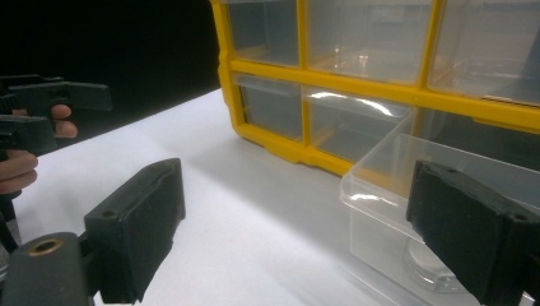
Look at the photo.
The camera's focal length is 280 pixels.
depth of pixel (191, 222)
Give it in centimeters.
The range from the camera to pixel (191, 222) is 29 cm.
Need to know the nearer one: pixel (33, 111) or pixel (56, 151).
Of pixel (33, 111) and pixel (56, 151), the shallower in depth is pixel (33, 111).
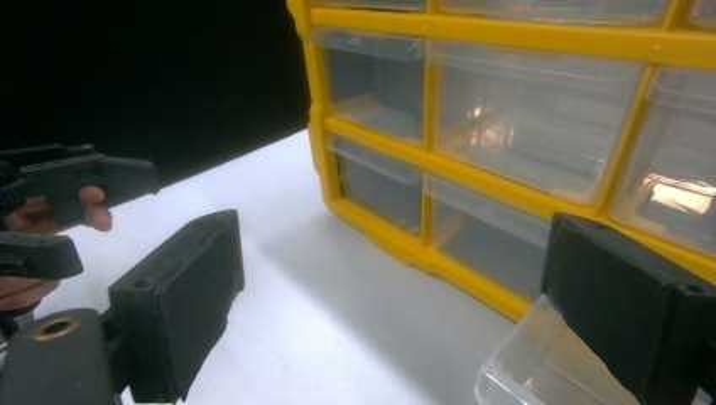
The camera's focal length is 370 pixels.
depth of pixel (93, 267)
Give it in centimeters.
The range from the camera to pixel (93, 267) is 38 cm.
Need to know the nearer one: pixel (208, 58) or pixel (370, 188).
Of pixel (208, 58) and pixel (370, 188), the shallower in depth is pixel (370, 188).
